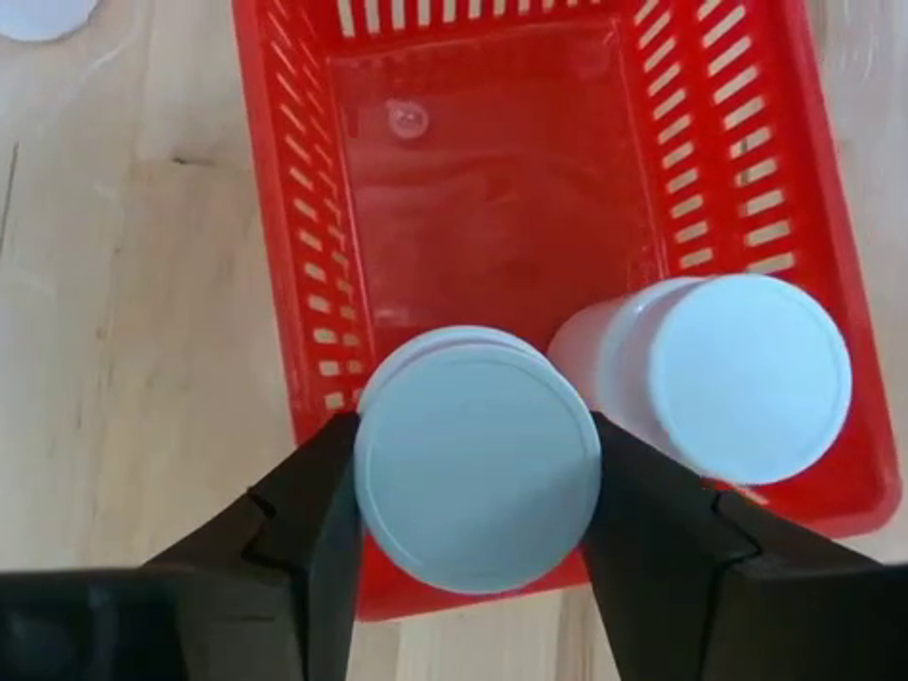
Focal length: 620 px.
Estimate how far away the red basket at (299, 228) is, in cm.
12.4
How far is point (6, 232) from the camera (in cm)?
17.5
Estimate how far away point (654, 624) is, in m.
0.076
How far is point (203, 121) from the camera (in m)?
0.178
